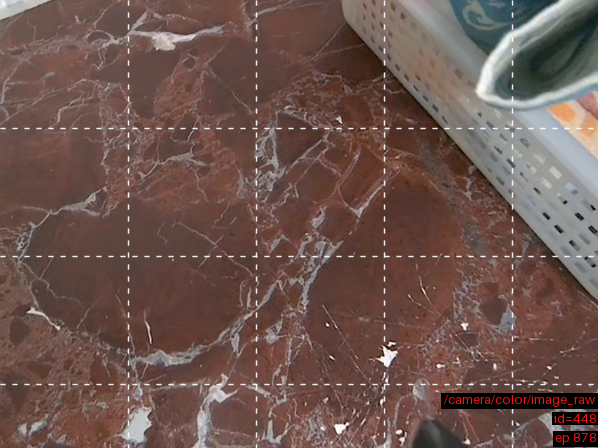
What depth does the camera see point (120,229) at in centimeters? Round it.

33 centimeters

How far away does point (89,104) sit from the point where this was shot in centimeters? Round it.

37 centimeters

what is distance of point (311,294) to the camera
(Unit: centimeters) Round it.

33 centimeters

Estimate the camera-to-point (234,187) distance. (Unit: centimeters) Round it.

36 centimeters

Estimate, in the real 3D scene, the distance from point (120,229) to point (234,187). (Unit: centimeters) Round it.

9 centimeters

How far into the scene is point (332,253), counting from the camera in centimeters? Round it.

35 centimeters

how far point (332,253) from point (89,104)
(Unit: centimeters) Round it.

22 centimeters

